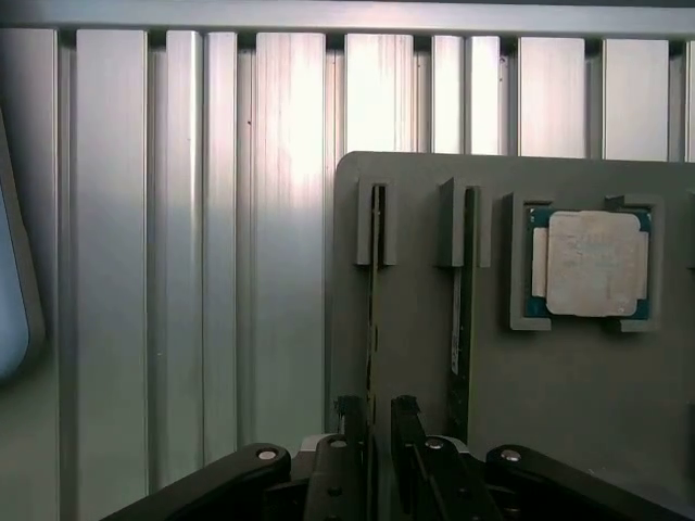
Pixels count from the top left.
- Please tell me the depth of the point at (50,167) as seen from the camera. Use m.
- Maybe 0.188 m.
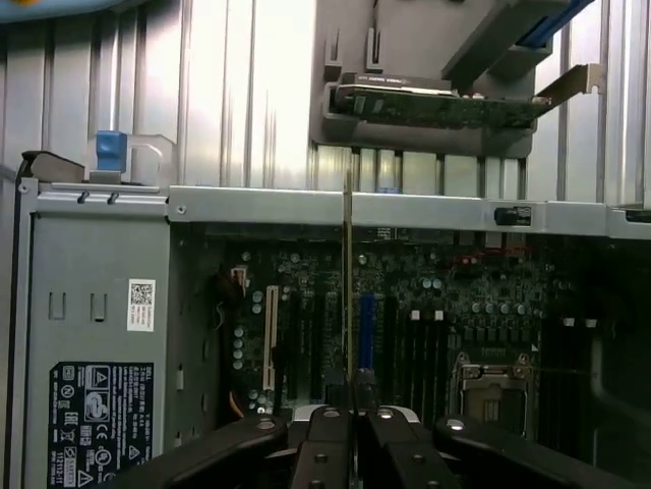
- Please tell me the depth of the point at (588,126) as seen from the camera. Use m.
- Maybe 0.383 m.
